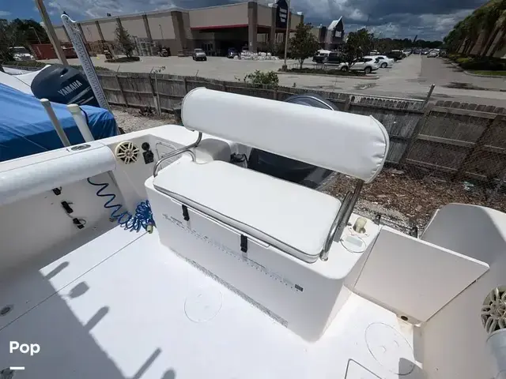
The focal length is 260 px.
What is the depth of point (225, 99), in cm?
122.3
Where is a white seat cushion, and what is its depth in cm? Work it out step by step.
Location: (254, 204)
Edge pixels: (161, 171), (329, 230)
Apparent span = √((329 - 161)² + (230 - 171)²) = 178 px
Actual span ≈ 75.2 cm
Depth = focal length · actual span / apparent span = 260 · 75.2 / 178 = 109.8 cm
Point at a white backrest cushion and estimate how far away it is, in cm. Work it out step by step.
Location: (292, 130)
Edge pixels: (183, 105), (385, 152)
Apparent span = √((385 - 183)² + (152 - 105)²) = 207 px
Actual span ≈ 86.0 cm
Depth = focal length · actual span / apparent span = 260 · 86.0 / 207 = 108.0 cm
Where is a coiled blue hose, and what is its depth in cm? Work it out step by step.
Location: (126, 215)
Edge pixels: (87, 179), (152, 228)
Apparent span = √((152 - 87)² + (228 - 179)²) = 81 px
Actual span ≈ 53.3 cm
Depth = focal length · actual span / apparent span = 260 · 53.3 / 81 = 171.1 cm
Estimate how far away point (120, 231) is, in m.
1.683
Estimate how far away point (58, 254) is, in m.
1.512
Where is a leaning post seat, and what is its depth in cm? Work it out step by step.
Location: (268, 193)
Edge pixels: (154, 174), (374, 176)
Apparent span = √((374 - 154)² + (176 - 174)²) = 220 px
Actual span ≈ 91.7 cm
Depth = focal length · actual span / apparent span = 260 · 91.7 / 220 = 108.4 cm
